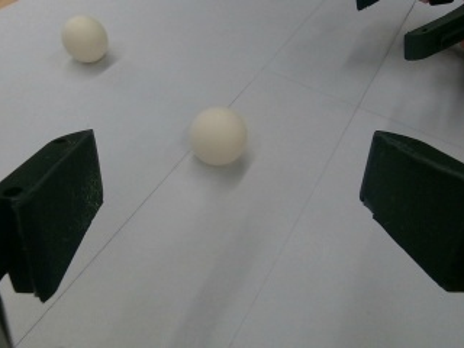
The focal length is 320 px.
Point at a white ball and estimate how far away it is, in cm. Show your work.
Location: (219, 134)
Edge pixels: (218, 108), (218, 164)
Size in pixels = 164 - 108 = 56 px
Actual size: about 3.8 cm
Depth = focal length * actual size / size in pixels = 320 * 3.8 / 56 = 21.7 cm
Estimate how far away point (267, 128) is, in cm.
25.2
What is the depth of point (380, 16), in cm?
36.1
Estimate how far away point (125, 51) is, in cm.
30.9
